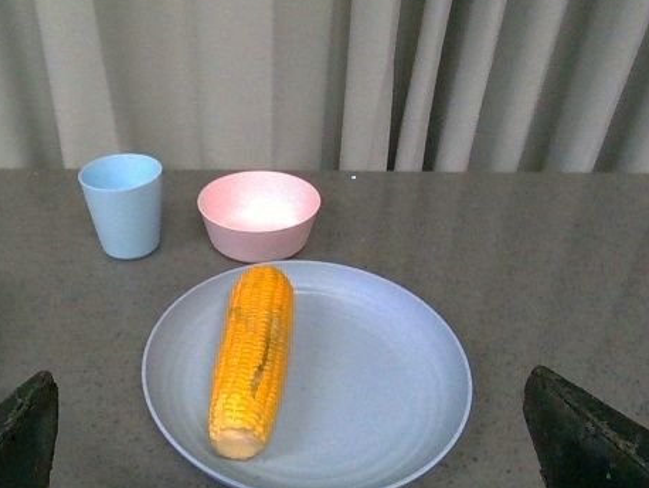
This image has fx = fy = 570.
how much further does the gripper need to advance to be level with the plate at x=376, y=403
Answer in centimeters. Digits only.
Answer: 21.3
How far in front of the end effector tip, along its axis, is the corn? Answer in centimeters. Digits only.
Answer: 21.0
Which vertical way does the arm shift, in its camera's picture, to aim straight at the plate?
Answer: down
Find the left/right offset of the corn relative to the tips of the gripper. Answer in centimeters.
Answer: left 0.2
